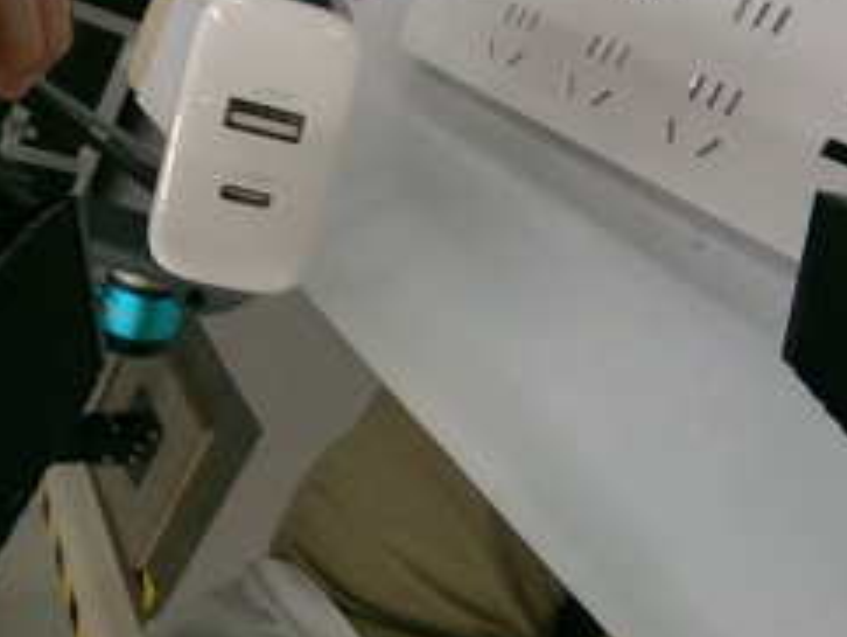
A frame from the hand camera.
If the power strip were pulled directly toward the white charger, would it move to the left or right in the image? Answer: Left.
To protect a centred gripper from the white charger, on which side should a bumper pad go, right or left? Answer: Left.
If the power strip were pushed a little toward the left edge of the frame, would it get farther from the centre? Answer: No.
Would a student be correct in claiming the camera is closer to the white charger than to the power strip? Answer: Yes.
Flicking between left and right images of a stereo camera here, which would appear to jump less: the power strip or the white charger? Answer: The power strip.
